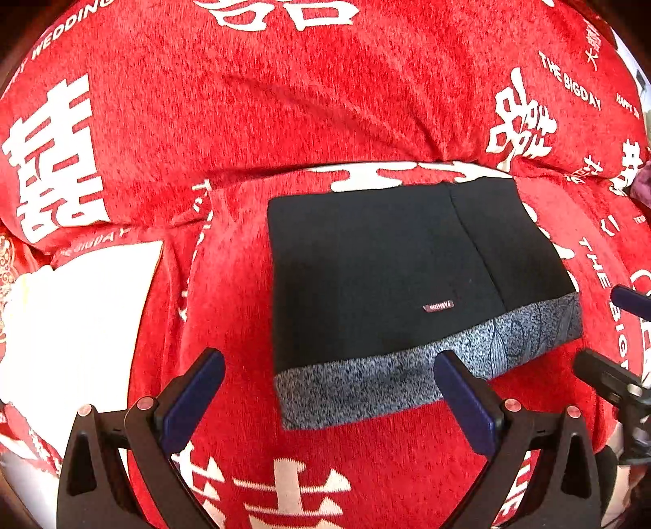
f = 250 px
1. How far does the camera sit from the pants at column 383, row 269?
0.183 metres
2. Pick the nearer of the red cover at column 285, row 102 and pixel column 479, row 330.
pixel column 479, row 330
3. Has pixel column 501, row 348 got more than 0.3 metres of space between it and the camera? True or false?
false
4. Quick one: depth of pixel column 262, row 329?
0.232 metres
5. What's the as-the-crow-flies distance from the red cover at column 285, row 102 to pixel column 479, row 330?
0.326 metres
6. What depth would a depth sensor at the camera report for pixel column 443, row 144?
0.329 metres
